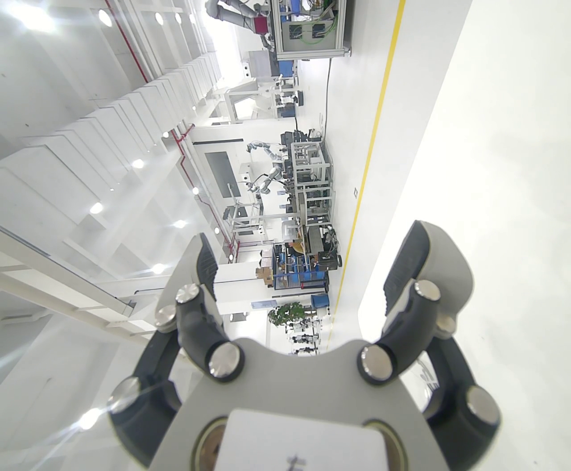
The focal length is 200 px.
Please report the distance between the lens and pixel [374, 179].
2.18 m
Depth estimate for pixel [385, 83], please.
1.79 m
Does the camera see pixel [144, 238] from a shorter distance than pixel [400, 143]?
no
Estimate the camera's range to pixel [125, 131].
3.87 m
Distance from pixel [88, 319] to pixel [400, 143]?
6.42 m
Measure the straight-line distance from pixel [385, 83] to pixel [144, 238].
5.94 m
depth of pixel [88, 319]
4.13 m
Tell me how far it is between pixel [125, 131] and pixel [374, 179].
4.75 m
